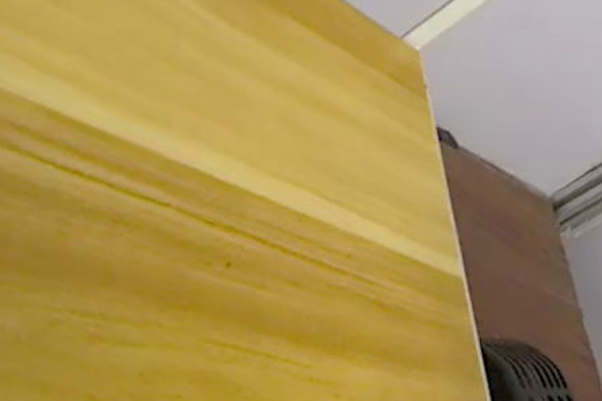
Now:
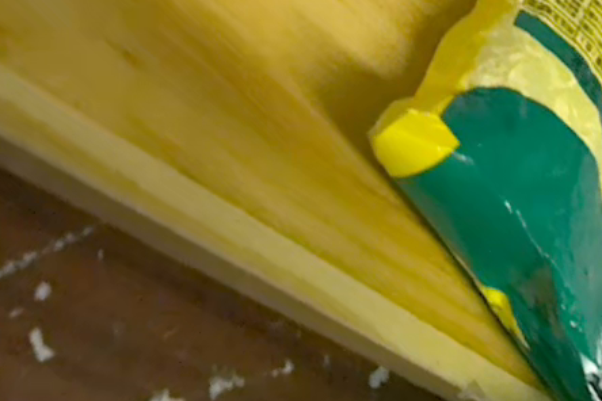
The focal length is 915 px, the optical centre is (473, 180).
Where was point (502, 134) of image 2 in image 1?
out of view
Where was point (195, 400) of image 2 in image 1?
out of view
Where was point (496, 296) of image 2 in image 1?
out of view
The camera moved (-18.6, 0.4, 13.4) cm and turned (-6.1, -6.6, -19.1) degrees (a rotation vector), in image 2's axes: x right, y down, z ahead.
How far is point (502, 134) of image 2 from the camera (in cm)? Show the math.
Same point in image 1: out of view, so can't triangulate
Depth ~ 19.2 cm
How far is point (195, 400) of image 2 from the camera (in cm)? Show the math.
Same point in image 1: out of view, so can't triangulate
Depth ~ 19.1 cm
